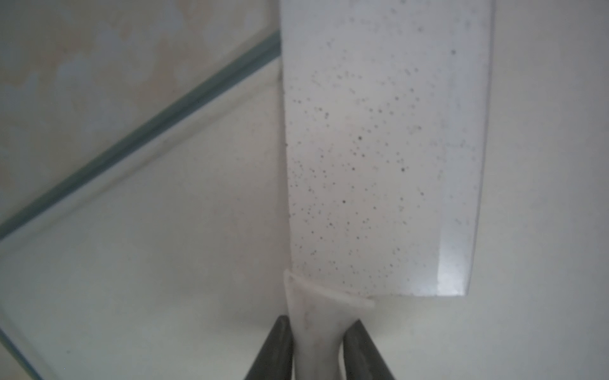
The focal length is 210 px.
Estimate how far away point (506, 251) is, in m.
0.081
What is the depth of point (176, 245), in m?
0.093
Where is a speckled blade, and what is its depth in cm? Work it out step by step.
Pixel: (379, 158)
Edges: (286, 148), (484, 148)
Apparent size = 484 − 286 = 198 px
Real size ≈ 6.6 cm
Depth = focal length × real size / apparent size = 210 × 6.6 / 198 = 7.0 cm
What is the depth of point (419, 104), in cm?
7.0
